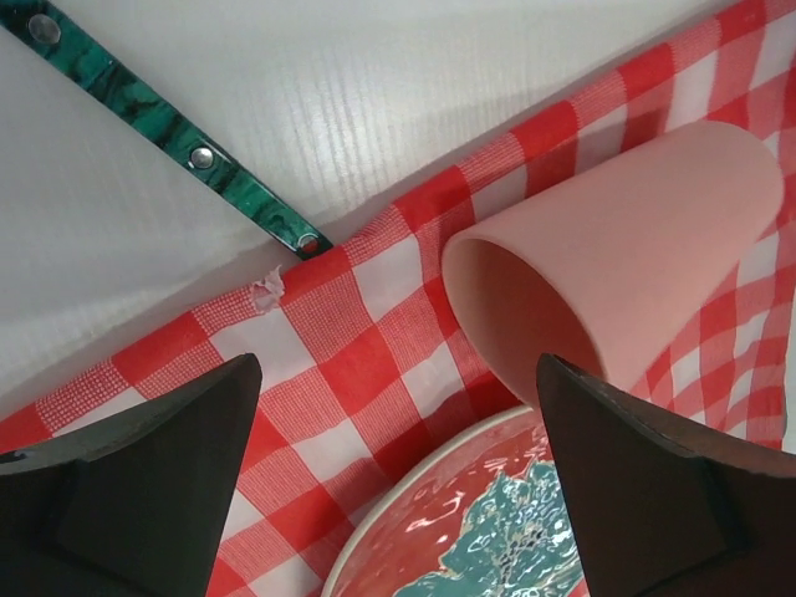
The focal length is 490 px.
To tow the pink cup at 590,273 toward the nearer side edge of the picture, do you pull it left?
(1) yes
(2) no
(2)

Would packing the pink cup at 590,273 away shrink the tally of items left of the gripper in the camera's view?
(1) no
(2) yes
(1)

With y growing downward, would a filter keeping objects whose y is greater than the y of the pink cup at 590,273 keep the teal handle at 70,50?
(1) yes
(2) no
(2)

